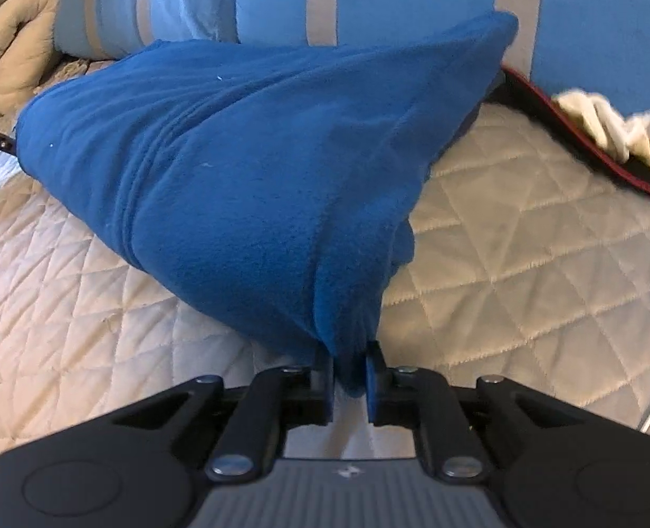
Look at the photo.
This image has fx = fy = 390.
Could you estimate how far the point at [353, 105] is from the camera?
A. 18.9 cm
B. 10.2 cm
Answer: A
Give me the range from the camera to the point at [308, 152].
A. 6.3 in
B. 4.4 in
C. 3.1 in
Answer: A
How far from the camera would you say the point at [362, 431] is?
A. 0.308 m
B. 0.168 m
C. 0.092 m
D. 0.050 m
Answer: B
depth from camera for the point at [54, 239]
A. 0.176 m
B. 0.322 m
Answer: B
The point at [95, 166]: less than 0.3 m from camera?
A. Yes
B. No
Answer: A
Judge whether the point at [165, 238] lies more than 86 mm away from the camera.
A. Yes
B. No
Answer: A
